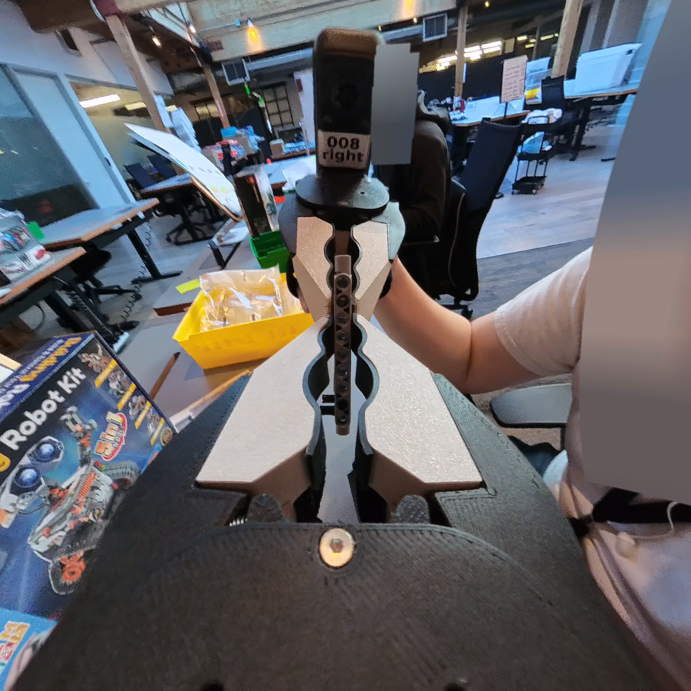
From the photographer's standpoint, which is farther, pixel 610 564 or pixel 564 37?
pixel 564 37

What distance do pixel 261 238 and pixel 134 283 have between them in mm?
2993

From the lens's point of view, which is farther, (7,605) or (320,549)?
(7,605)

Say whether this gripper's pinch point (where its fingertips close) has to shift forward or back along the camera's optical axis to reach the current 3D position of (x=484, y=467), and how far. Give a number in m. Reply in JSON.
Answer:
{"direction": "back", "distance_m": 0.086}

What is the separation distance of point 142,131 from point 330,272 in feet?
4.799

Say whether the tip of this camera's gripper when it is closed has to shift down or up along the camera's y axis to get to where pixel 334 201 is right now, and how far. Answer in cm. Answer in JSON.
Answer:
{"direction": "up", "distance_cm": 9.1}

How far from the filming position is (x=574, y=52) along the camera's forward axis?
16.199ft

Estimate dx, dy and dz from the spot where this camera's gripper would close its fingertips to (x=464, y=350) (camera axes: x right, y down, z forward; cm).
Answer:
(16.3, 2.2, 24.5)

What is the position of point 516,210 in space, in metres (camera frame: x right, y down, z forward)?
(1.837, -1.443, 3.105)

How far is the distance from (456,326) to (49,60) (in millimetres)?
7841

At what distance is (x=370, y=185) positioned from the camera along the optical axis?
23.1cm

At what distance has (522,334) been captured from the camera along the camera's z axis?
34.9cm

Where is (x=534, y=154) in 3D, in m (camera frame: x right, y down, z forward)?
(2.101, -2.125, 3.221)

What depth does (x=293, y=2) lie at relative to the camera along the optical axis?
15.988 ft

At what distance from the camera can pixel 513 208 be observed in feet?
10.326

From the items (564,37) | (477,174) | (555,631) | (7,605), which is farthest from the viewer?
(564,37)

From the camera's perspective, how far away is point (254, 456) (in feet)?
0.230

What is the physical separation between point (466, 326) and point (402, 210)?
79.9 centimetres

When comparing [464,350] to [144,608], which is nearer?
[144,608]

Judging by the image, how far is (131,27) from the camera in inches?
194.13

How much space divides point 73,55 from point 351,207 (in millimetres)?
8244

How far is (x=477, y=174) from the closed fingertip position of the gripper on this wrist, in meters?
1.358

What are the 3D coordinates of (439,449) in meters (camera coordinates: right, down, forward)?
(0.023, 0.026, 0.071)

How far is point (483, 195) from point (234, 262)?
977mm

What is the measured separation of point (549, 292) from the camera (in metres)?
0.325

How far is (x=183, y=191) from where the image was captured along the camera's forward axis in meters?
4.125

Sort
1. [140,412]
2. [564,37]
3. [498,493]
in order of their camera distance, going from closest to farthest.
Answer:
1. [498,493]
2. [140,412]
3. [564,37]
